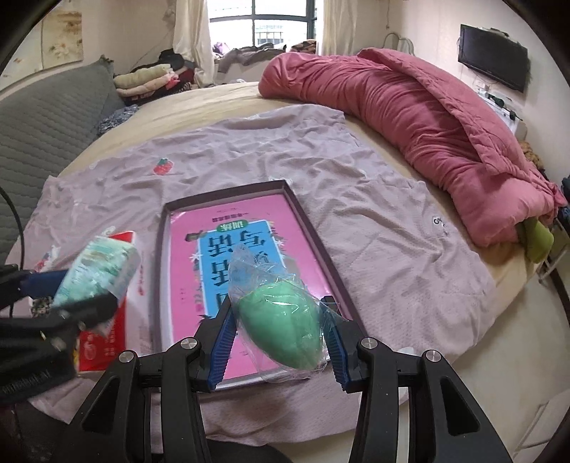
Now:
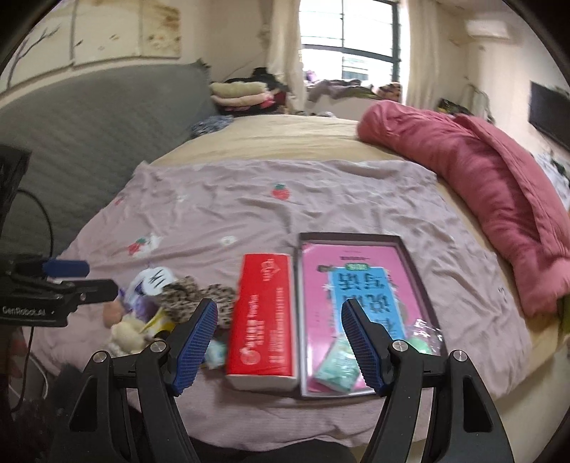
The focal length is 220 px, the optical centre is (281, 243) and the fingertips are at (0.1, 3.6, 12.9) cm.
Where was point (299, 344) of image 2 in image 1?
[158, 330]
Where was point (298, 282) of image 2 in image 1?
[160, 259]
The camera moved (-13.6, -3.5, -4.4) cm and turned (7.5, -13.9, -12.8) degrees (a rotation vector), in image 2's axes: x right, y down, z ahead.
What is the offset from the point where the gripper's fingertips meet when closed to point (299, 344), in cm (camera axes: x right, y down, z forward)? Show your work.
Same point in image 1: (158, 330)
Lens distortion: too large to triangulate
Estimated depth ≈ 28.9 cm
Right of the camera ≈ 2.5 cm
Down from the camera ≈ 14.4 cm
Offset = (right, down, depth) - fingertips = (2.5, 14.4, 28.9) - (0.1, 3.6, 12.9) = (2.4, 10.8, 16.0) cm
Between the fingers? no
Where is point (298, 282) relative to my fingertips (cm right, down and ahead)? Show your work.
Same point in image 1: (160, 259)
Lens distortion: too large to triangulate
Estimated depth ≈ 37.0 cm
Right of the camera ≈ 2.9 cm
Down from the camera ≈ 6.8 cm
Offset = (right, down, depth) - fingertips = (2.9, 6.8, 37.0) - (0.1, 3.6, 12.9) = (2.8, 3.2, 24.1) cm
Between the fingers? no
